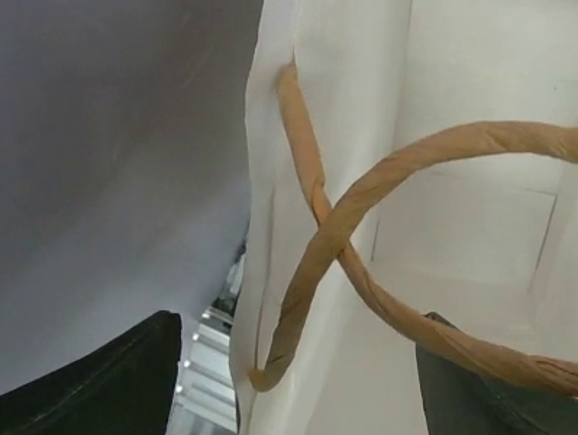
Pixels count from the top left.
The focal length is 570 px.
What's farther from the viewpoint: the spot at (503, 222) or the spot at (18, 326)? the spot at (503, 222)
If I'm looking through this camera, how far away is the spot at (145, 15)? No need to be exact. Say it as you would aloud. nineteen centimetres
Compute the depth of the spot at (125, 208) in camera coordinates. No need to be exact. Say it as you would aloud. twenty-three centimetres
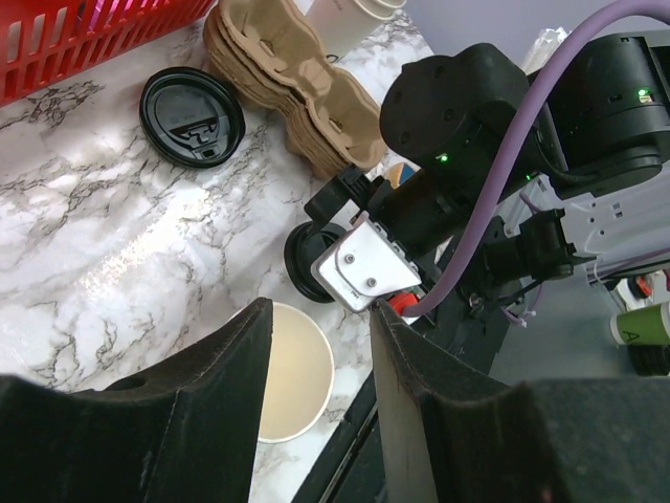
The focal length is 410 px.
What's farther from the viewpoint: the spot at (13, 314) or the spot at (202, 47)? the spot at (202, 47)
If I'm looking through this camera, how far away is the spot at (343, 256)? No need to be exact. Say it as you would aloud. twenty-five centimetres
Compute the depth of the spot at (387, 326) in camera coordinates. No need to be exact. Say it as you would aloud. eleven centimetres
